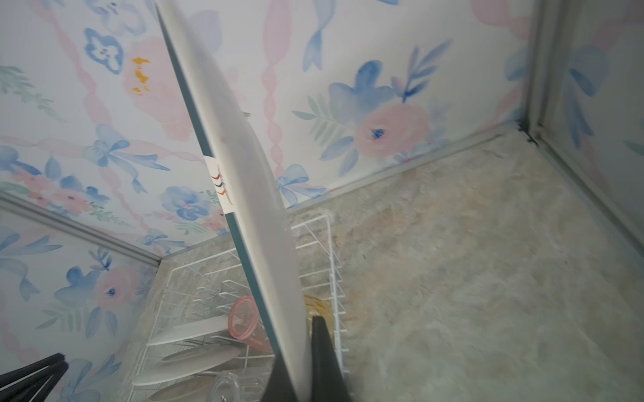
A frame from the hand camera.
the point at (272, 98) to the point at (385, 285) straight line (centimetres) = 37.3
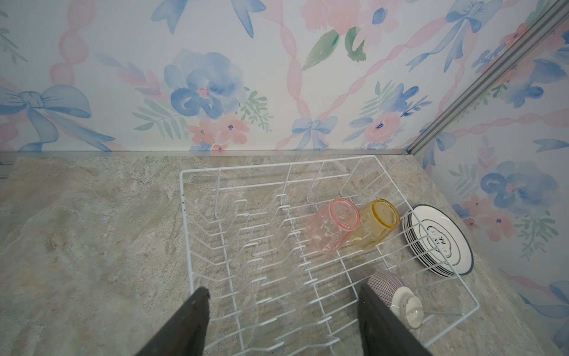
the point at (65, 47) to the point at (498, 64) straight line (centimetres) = 100.7
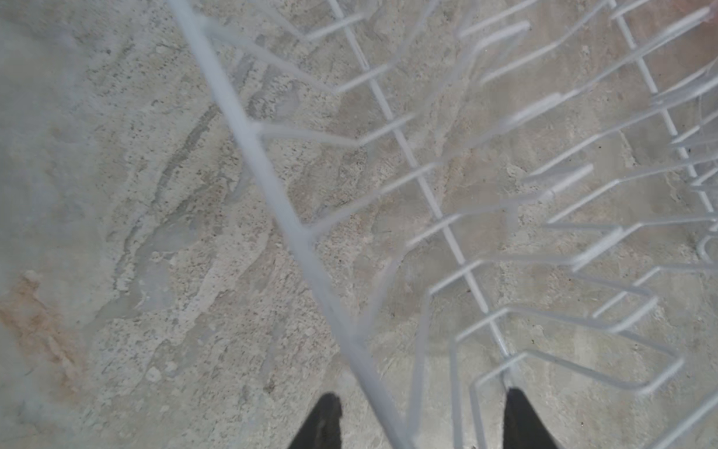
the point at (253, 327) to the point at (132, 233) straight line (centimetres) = 6.9
